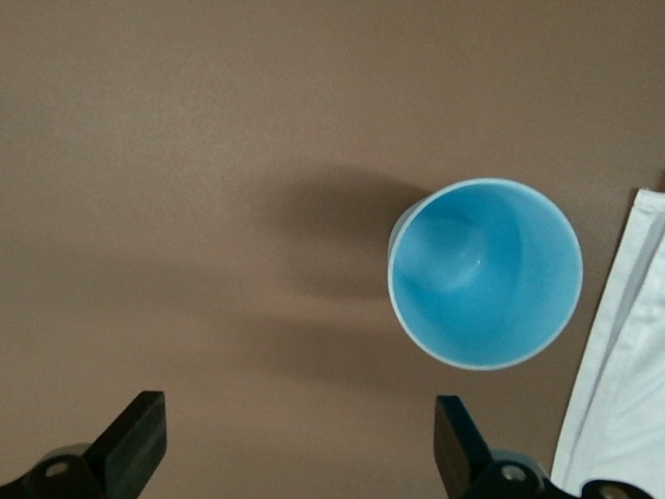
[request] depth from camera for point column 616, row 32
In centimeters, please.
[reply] about 24.7 centimeters
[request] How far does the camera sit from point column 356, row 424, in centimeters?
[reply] about 27.8 centimeters
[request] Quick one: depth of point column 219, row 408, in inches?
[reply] about 10.9 inches
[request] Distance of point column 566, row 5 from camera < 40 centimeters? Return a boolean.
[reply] true
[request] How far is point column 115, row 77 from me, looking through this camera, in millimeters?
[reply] about 251 millimeters
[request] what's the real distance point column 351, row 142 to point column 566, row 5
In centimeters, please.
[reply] about 13.7 centimeters
